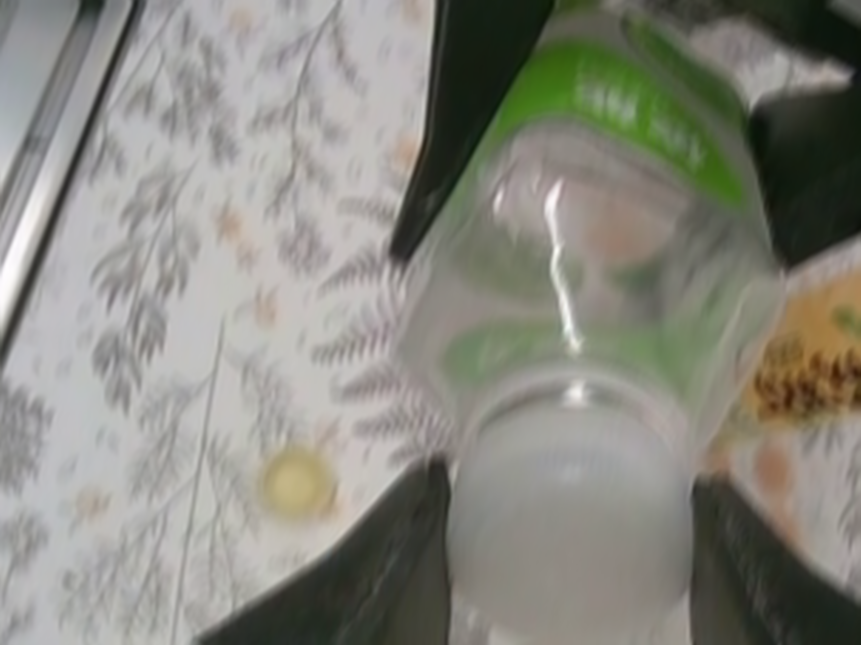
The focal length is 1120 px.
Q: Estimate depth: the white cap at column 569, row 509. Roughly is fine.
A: 6 inches
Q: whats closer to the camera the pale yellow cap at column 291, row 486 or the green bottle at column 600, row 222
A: the green bottle
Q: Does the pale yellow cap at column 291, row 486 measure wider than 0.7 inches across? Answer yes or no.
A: yes
